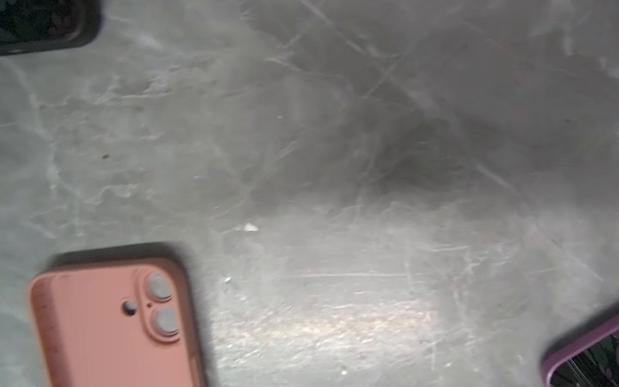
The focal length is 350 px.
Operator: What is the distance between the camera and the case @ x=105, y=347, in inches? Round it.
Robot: Approx. 8 in.
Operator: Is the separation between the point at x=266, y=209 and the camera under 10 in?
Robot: Yes.
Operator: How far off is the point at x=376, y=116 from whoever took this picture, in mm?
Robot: Approx. 164 mm.
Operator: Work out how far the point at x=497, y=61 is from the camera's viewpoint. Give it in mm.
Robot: Approx. 149 mm.
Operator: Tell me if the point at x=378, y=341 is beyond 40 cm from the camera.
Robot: No.
